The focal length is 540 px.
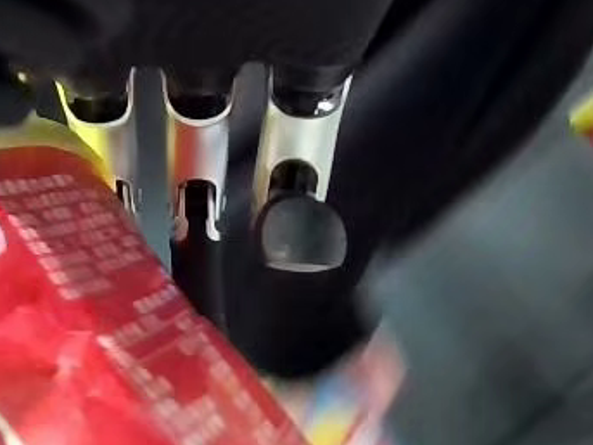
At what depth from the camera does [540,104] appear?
0.276m

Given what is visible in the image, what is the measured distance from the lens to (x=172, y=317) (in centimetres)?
10.1

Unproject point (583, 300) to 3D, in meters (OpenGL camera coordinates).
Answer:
(0.230, -0.066, -0.508)

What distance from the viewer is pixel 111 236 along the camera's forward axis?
0.107 m

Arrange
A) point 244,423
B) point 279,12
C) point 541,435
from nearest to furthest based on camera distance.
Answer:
point 279,12, point 244,423, point 541,435

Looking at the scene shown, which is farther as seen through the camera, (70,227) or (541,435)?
(541,435)

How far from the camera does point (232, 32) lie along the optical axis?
68 millimetres

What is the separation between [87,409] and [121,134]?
8.0cm

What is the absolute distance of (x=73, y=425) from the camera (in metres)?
0.079

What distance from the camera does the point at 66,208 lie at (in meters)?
0.105

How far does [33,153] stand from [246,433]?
2.86 inches

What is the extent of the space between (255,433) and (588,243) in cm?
48.6

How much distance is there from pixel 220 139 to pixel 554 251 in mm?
442

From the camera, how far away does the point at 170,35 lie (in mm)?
65

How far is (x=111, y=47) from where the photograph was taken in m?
0.063

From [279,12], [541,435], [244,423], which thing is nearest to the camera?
[279,12]

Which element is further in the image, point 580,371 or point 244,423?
point 580,371

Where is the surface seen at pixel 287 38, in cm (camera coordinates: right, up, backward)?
(-0.1, 2.3, -7.2)

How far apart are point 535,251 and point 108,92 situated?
45.1 cm

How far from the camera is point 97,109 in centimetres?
13.3

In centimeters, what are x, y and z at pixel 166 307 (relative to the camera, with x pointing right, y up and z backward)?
(-2.5, -1.6, -10.3)
